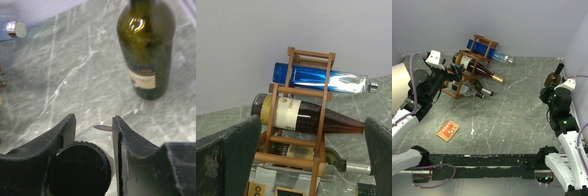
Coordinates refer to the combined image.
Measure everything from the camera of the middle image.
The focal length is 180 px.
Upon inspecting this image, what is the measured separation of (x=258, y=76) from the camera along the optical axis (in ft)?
1.99

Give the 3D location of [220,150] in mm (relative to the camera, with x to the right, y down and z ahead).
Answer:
(-35, 25, 90)

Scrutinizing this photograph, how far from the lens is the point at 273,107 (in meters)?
0.37

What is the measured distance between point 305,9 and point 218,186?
1.686 feet

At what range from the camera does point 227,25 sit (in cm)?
48.2

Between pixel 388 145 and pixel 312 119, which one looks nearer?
pixel 388 145

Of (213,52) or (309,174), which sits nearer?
(309,174)

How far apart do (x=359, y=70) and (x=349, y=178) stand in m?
0.44

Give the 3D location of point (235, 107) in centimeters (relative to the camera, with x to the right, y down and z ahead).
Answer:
(-20.0, 3.4, 65.2)

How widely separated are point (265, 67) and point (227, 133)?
504 mm

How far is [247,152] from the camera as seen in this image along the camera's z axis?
0.403 ft

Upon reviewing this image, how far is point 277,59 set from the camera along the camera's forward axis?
58.5 centimetres

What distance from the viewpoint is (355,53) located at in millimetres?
653

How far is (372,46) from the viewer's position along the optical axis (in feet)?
2.14

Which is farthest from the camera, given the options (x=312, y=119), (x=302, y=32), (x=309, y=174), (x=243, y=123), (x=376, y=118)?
(x=376, y=118)

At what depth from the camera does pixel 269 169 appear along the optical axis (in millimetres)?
308

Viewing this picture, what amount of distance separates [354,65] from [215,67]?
0.49 meters
